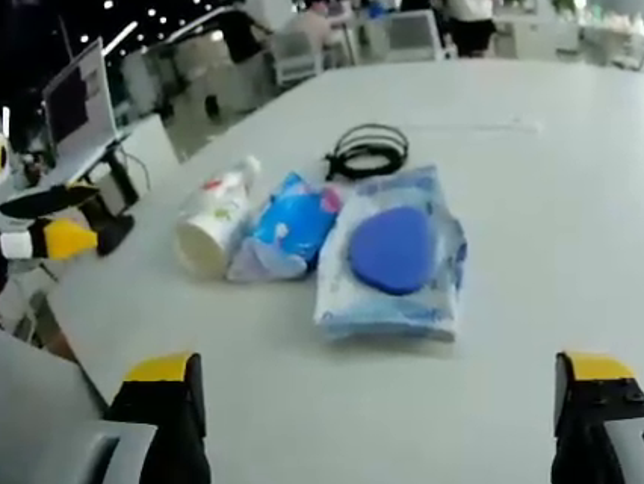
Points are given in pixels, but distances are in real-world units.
Please determine how far apart point (396, 147) and point (242, 102) are. Around 3.775 metres.
Give the range difference of point (594, 259) relative to point (419, 471). Around 0.056 metres.
I need to know which of point (242, 102) and point (396, 147) is farther from the camera. Point (242, 102).
I'm trying to tell which is farther from the camera, point (135, 273) or point (200, 291). Point (135, 273).
How far does the camera sit from point (567, 307)? Around 0.186 metres.
I want to know how far point (419, 471) is from point (200, 291). Around 0.273 metres.
